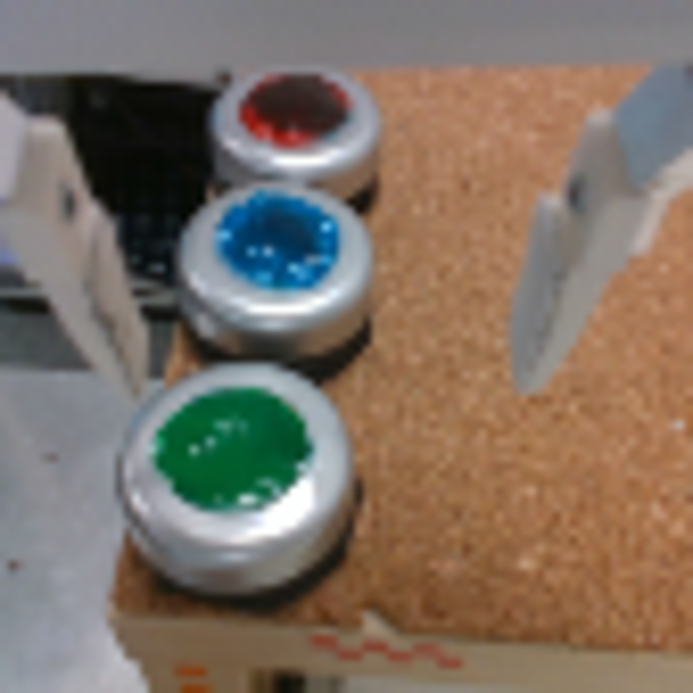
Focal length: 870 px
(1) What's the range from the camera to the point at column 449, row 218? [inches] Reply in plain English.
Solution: It's roughly 14.3 inches from the lens.
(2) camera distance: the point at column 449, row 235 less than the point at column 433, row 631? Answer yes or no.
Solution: no
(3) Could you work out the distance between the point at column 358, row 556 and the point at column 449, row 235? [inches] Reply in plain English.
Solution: Roughly 5.8 inches.
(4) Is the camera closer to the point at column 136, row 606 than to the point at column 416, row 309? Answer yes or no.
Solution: yes
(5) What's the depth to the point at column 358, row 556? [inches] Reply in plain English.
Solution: The camera is 10.5 inches from the point at column 358, row 556.
